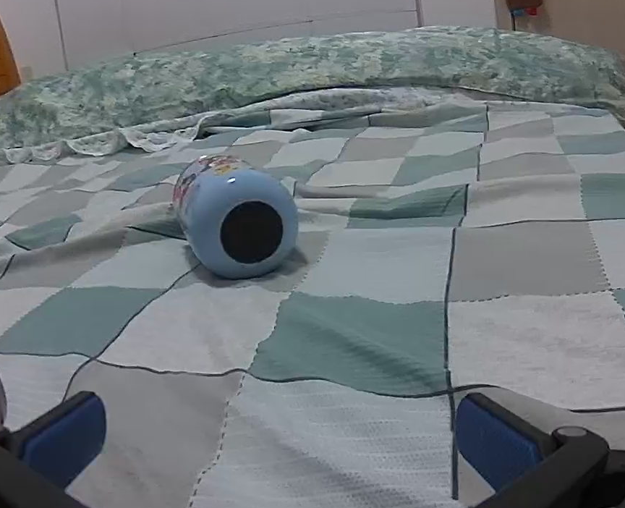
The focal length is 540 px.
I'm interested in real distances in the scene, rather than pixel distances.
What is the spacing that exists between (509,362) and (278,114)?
0.75m

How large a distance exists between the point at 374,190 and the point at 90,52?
224.8 centimetres

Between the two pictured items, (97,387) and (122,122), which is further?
(122,122)

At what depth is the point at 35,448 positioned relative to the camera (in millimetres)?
90

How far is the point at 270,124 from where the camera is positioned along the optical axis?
89.5cm

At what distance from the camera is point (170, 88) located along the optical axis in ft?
3.57

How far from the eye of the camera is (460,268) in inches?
12.85

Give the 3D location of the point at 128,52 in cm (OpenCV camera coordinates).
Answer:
(-82.8, -92.5, 223.5)

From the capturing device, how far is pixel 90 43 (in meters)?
2.26

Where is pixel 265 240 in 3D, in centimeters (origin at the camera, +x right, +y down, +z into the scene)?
(-3.2, -0.9, 36.6)

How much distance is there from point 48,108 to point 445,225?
1.13 meters

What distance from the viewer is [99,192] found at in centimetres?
66.7

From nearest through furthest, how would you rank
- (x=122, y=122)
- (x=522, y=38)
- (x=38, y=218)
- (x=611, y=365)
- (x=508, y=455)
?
(x=508, y=455), (x=611, y=365), (x=38, y=218), (x=522, y=38), (x=122, y=122)

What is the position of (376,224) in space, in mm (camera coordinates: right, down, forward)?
(51, -23, 427)

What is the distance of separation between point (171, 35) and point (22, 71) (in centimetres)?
69.2

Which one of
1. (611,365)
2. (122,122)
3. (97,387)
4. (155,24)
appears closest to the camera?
(611,365)

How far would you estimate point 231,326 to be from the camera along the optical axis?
0.977 ft

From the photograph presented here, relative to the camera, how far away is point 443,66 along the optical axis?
86.1cm

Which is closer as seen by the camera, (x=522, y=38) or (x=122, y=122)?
(x=522, y=38)

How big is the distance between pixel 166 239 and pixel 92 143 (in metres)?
0.65

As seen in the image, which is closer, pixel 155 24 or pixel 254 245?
pixel 254 245

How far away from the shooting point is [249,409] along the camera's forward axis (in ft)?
0.71

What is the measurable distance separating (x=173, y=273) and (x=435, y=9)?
5.918 ft
